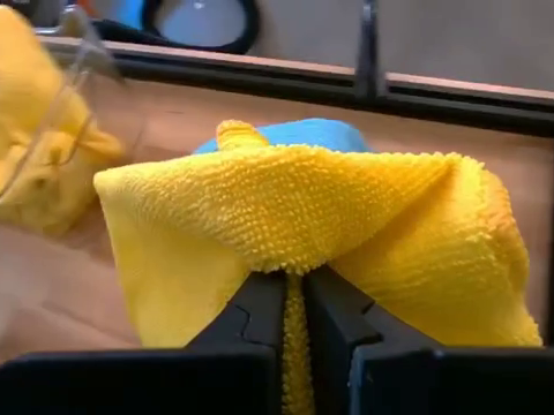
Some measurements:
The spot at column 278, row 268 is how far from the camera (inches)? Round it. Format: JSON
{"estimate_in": 4}
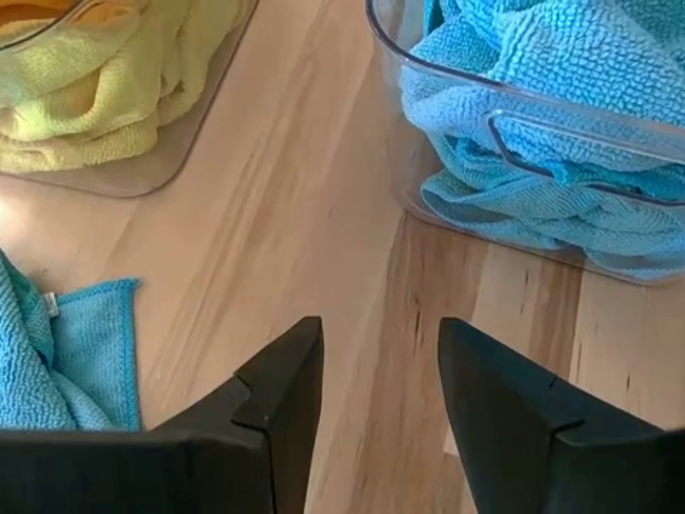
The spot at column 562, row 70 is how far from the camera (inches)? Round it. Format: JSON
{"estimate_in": 5}
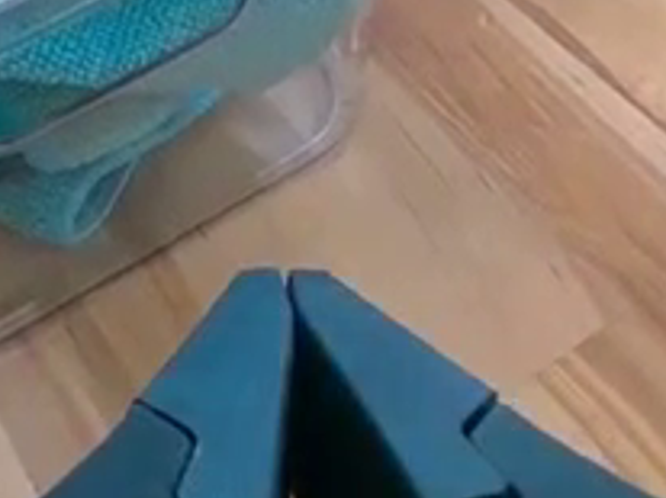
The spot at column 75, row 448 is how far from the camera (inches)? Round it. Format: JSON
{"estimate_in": 9}
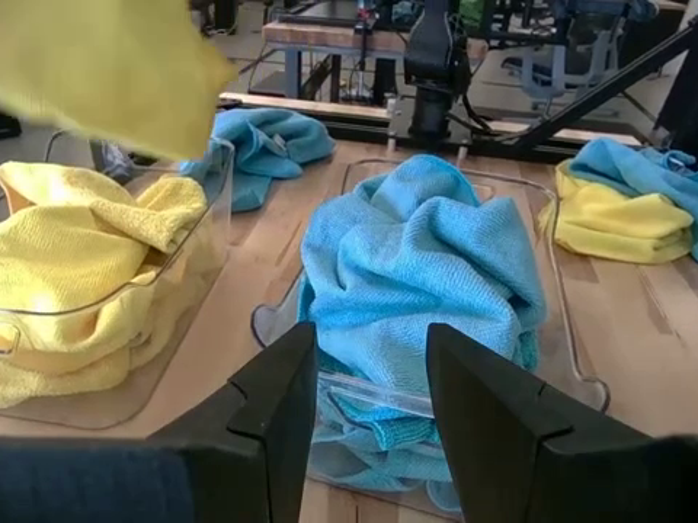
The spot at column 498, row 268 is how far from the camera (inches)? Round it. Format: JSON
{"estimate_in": 10}
